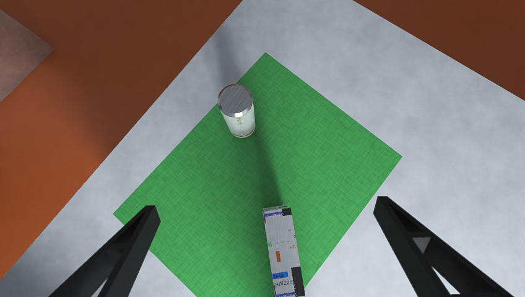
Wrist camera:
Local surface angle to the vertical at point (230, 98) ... 90 degrees
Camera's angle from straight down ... 12 degrees
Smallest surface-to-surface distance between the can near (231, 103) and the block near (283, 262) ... 0.141 m
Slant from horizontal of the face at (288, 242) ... 0 degrees
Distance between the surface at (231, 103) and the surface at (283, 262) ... 0.235 m
